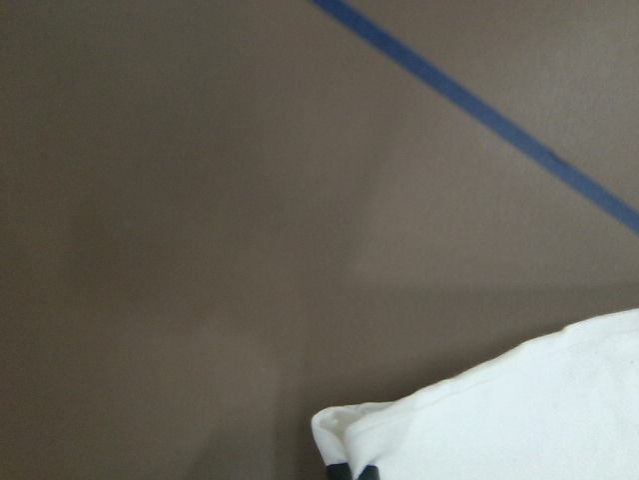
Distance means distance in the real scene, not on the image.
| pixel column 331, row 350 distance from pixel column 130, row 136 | 13.0 cm |
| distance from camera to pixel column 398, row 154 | 22.2 cm |
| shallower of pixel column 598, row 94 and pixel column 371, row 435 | pixel column 371, row 435 |
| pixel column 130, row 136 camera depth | 20.3 cm |
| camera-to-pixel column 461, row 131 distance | 22.7 cm |
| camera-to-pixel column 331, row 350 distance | 21.1 cm |
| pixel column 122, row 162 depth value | 20.2 cm |
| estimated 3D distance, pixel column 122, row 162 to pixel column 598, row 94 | 23.7 cm |
